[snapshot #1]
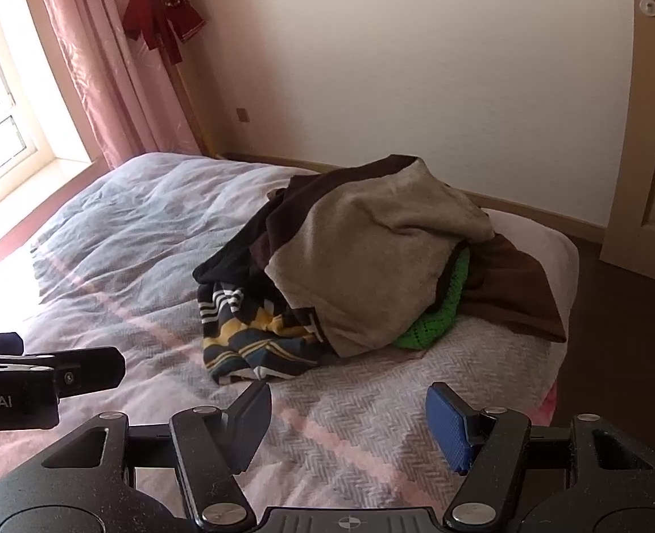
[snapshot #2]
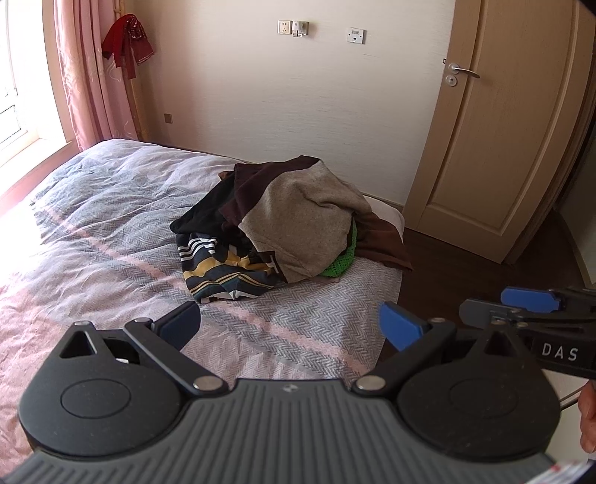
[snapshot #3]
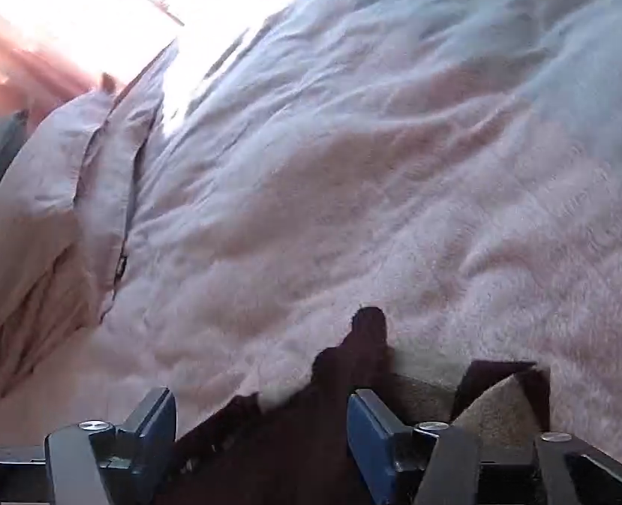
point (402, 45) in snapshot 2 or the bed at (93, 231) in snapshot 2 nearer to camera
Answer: the bed at (93, 231) in snapshot 2
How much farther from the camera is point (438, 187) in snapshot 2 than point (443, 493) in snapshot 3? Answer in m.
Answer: 1.19 meters
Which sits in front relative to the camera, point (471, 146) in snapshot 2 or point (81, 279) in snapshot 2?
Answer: point (81, 279) in snapshot 2
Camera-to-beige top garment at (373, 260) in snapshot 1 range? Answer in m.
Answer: 0.63 meters
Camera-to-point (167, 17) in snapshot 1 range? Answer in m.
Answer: 1.61 meters
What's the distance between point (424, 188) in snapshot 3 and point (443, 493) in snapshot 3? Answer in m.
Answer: 0.31 meters
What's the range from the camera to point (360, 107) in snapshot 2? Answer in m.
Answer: 1.21 meters
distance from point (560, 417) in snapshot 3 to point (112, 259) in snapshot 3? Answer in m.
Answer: 0.63 meters
